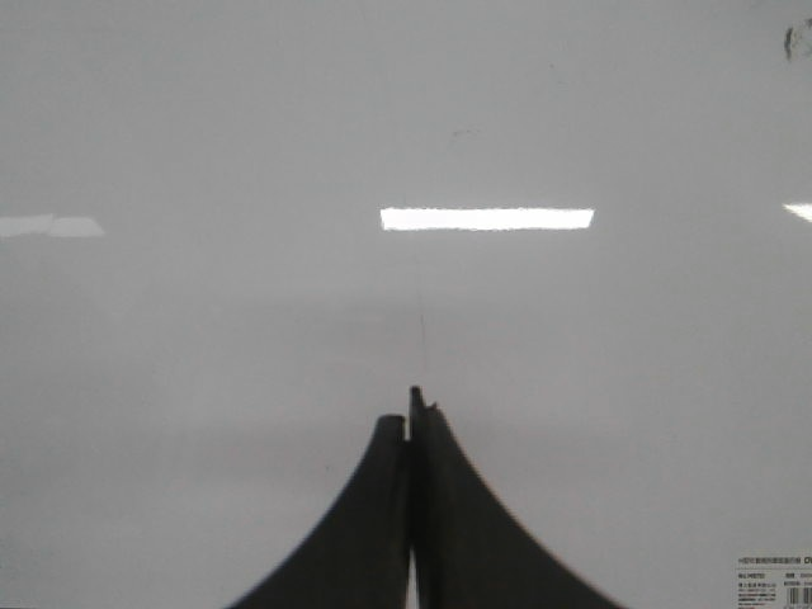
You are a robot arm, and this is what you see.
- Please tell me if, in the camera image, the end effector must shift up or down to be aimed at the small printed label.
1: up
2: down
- 2
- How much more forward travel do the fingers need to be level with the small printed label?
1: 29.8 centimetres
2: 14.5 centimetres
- 2
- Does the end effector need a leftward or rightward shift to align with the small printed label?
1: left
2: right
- 2
